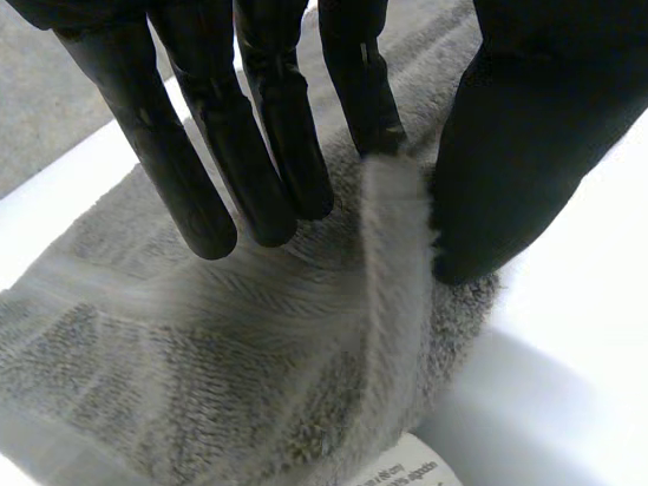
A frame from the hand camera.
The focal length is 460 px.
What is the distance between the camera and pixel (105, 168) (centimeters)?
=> Pixel (105, 168) sits about 52.9 cm away.
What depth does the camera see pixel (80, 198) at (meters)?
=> The camera is 0.498 m from pixel (80, 198).
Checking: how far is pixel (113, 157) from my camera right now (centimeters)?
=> It's 54.2 cm away.
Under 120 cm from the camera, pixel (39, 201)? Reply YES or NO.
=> YES.
